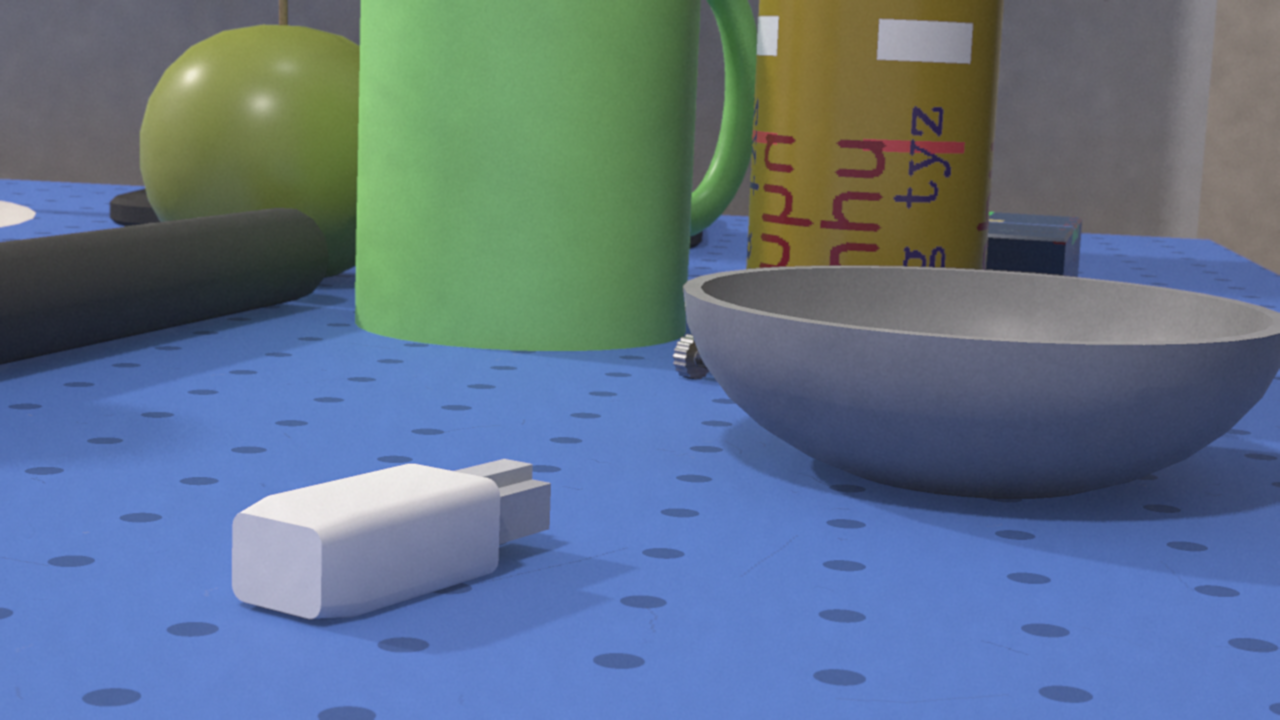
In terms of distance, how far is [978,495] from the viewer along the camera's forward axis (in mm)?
319

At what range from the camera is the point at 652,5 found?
0.459m

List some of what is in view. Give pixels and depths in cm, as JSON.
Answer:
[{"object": "bowl", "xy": [982, 386], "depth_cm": 29.1}]

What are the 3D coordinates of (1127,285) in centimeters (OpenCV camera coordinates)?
(9.3, -1.4, 37.3)

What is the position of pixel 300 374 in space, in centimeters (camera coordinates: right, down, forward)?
(-7.1, 0.3, 41.4)

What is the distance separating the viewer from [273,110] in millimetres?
529

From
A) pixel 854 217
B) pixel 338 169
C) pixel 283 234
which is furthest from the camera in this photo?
pixel 338 169

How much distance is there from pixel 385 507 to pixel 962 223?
0.208 metres

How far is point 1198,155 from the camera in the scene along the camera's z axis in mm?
952

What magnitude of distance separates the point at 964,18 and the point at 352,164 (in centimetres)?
19.5

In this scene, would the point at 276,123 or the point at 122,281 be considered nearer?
the point at 122,281

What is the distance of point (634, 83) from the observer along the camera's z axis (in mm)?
458

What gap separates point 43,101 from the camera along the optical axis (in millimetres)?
1013

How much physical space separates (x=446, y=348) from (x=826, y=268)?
113 mm

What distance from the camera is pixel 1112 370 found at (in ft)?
0.954

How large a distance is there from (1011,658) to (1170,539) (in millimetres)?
74

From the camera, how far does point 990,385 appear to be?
0.954ft

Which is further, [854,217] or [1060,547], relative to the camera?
[854,217]
